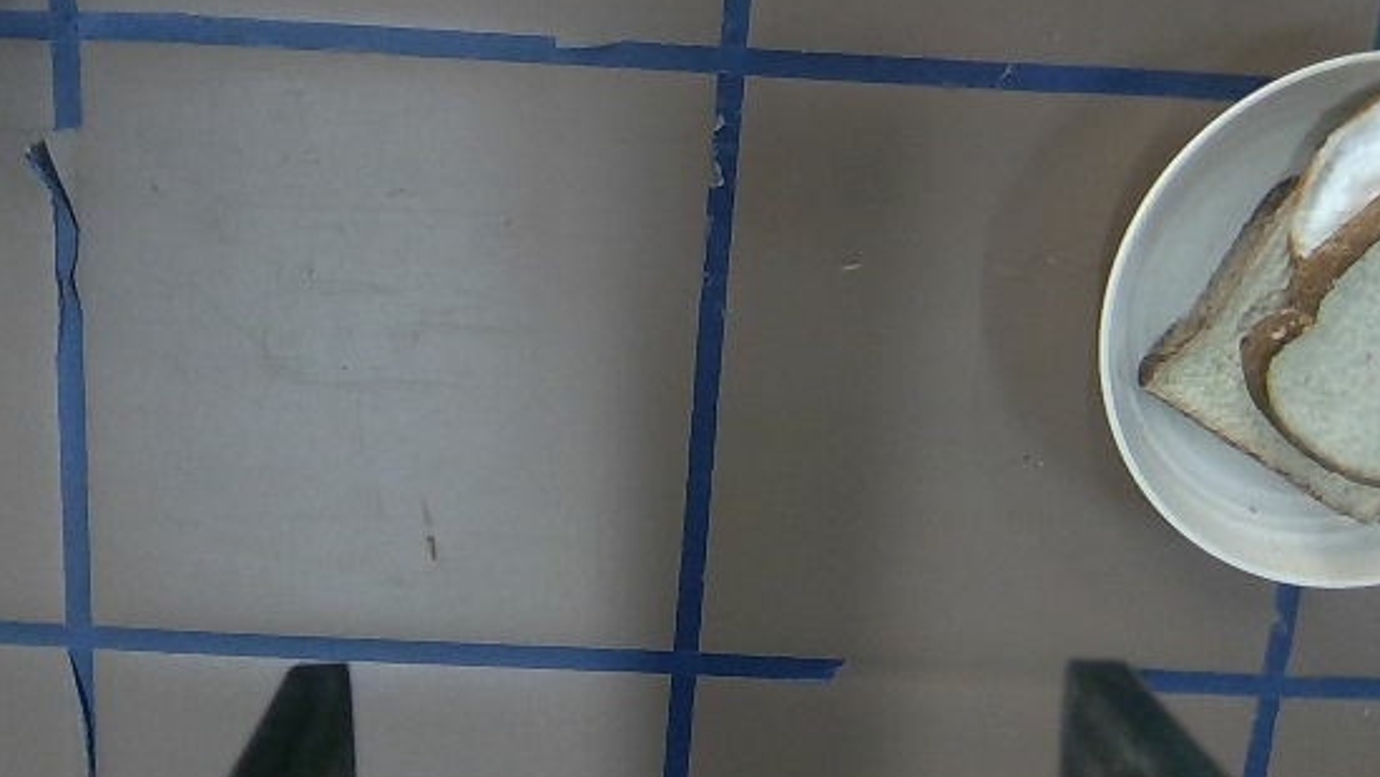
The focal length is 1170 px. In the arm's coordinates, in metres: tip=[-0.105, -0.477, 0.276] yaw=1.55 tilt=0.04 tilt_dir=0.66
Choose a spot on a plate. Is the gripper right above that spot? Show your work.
Plate: at (1230, 506)
Where the gripper would land: (627, 318)
Error right in the image ≈ 0.234 m
Error up in the image ≈ -0.079 m
Image right, in the arm's axes = (cos(yaw), sin(yaw)) = (cos(1.55), sin(1.55)) = (0.021, 1.000)
Image up, in the arm's axes = (-sin(yaw), cos(yaw)) = (-1.000, 0.021)
Move = error right × image right + error up × image up = 0.234 × (0.021, 1.000) + (-0.079) × (-1.000, 0.021) = (0.084, 0.232) m
New position = tip + move = (-0.105, -0.477) + (0.084, 0.232) = (-0.021, -0.245) m
Distance to move = √(0.084² + 0.232²) = 0.247 m
Lined up (within 0.02 m)? 0.247 ≥ 0.02, so no
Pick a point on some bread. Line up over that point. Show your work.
Bread: at (1195, 363)
Where the gripper would land: (627, 318)
Error right in the image ≈ 0.209 m
Error up in the image ≈ -0.019 m
Image right, in the arm's axes = (cos(yaw), sin(yaw)) = (cos(1.55), sin(1.55)) = (0.021, 1.000)
Image up, in the arm's axes = (-sin(yaw), cos(yaw)) = (-1.000, 0.021)
Move = error right × image right + error up × image up = 0.209 × (0.021, 1.000) + (-0.019) × (-1.000, 0.021) = (0.023, 0.209) m
New position = tip + move = (-0.105, -0.477) + (0.023, 0.209) = (-0.082, -0.268) m
Distance to move = √(0.023² + 0.209²) = 0.210 m
Lined up to begin with (within 0.02 m)? 0.210 ≥ 0.02, so no
